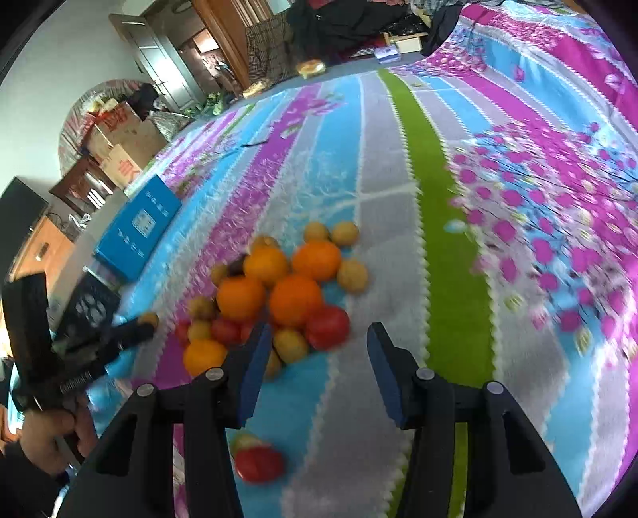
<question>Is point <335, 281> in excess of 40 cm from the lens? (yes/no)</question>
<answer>No</answer>
